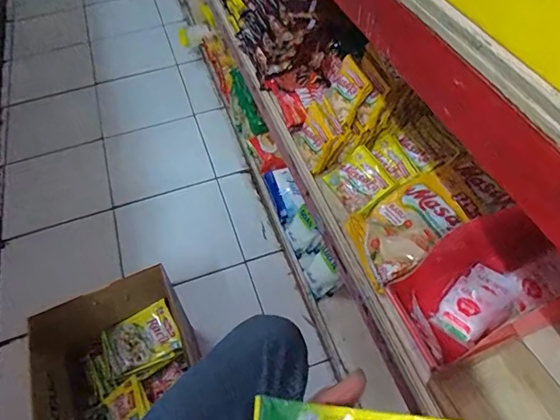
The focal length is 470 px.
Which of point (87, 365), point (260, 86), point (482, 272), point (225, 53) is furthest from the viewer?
point (225, 53)

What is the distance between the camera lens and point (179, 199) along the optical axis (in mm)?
1330

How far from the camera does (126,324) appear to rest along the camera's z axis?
37.61 inches

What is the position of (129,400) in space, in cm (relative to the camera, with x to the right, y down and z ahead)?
(-26.9, 33.9, 86.7)

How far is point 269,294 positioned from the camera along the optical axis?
118.1 cm

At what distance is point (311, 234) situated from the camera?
108.1 centimetres

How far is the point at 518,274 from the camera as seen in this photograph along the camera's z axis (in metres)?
0.575

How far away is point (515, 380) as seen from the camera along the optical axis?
523mm

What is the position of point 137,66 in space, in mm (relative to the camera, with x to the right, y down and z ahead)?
(-528, -537, 1729)

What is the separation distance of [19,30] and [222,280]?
140.8 cm

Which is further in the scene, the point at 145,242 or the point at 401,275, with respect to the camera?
the point at 145,242

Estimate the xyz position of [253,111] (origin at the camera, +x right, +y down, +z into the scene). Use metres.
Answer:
(-0.069, -0.262, 1.226)

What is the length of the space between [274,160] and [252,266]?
0.917 ft

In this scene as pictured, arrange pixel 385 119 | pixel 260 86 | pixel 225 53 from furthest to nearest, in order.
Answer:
pixel 225 53 > pixel 260 86 > pixel 385 119

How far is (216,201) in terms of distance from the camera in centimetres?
132.0

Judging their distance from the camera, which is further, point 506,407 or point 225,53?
point 225,53

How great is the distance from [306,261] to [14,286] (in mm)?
748

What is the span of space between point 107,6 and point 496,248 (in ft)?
6.821

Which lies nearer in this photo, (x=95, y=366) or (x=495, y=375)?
(x=495, y=375)

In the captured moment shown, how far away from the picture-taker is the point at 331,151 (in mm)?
707

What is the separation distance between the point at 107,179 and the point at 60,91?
0.363 m

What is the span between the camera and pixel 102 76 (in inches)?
67.50

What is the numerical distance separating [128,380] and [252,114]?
694 millimetres
